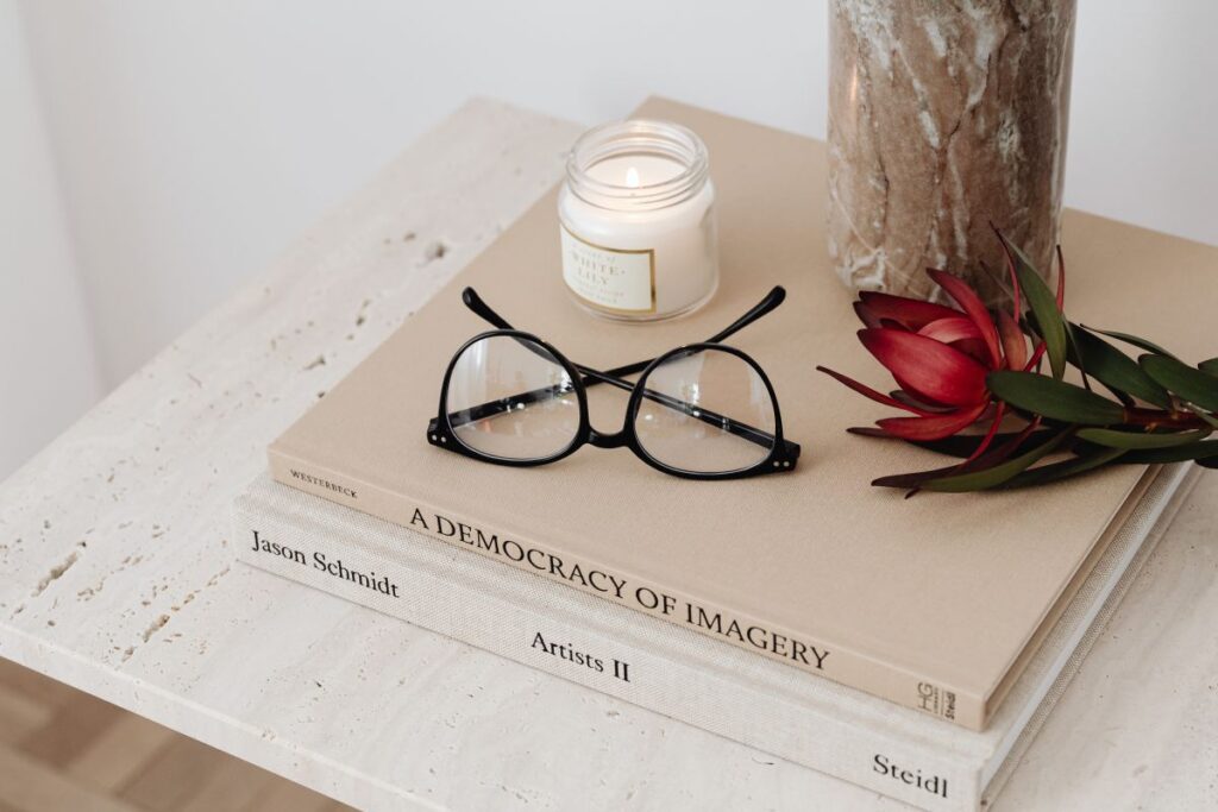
[request] Give an estimate of the distance between the green leaf at x=994, y=471 and the eyeglasses at x=661, y=404. Give it in cm. Just the number.
[reply] 13.1
[request] Give an estimate of the distance between the glass candle jar at x=639, y=222 and the red leucadendron flower at x=940, y=358. Give it in cm. Just the number.
[reply] 14.8
[request] Give an estimate of the distance between the book spine at x=640, y=592 and the black eyeglass frame at x=628, y=434. Give it in cm. Just the number.
[reply] 6.6
[request] Give an estimate of the distance between point x=749, y=144 and point x=17, y=496. Give it in cm. Just the number.
[reply] 36.3
[request] Give an estimate of the distance between point x=891, y=509 and point x=538, y=83. Give it in cm. Just the number.
[reply] 46.2
[request] Am I right that point x=17, y=496 is closer to the camera than the book spine at x=640, y=592, or not?
[reply] no
[request] What's the camera's distance to the red leucadendron flower at x=940, y=358? Give it in cm. Just the number.
[reply] 83.4
